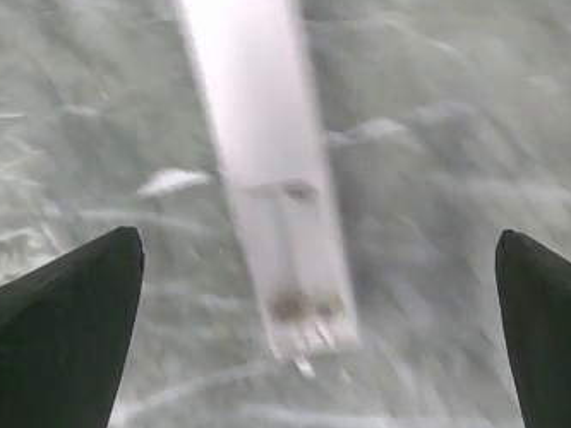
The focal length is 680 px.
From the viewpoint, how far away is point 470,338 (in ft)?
0.806

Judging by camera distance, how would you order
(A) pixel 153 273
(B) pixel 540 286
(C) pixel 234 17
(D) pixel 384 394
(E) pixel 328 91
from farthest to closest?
(D) pixel 384 394 → (A) pixel 153 273 → (E) pixel 328 91 → (C) pixel 234 17 → (B) pixel 540 286

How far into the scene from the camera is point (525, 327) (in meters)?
0.129

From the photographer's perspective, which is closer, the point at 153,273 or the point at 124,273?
the point at 124,273

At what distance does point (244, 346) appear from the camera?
253mm

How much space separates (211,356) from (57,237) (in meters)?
0.070

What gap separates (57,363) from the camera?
114mm

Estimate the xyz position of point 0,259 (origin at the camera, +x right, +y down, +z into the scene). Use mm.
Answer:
(-97, 15, 241)

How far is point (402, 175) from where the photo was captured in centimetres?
21.6

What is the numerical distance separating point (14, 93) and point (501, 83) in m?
0.149

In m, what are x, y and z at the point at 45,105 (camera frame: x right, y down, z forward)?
(-0.074, -0.034, 0.213)

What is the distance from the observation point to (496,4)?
188mm

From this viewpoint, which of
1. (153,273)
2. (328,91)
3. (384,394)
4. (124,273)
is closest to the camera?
(124,273)

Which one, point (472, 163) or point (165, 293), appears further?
point (165, 293)

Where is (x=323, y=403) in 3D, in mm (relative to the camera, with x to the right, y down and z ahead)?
(15, 72, 264)

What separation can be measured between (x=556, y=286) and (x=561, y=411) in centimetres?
2.0

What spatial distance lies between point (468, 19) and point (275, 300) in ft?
0.371

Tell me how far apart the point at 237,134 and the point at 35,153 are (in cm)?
7.2

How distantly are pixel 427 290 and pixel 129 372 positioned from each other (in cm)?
11.6

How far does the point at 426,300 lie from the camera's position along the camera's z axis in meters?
0.239

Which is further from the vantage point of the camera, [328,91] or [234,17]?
[328,91]

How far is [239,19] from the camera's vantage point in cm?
17.4

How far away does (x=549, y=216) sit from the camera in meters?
0.220
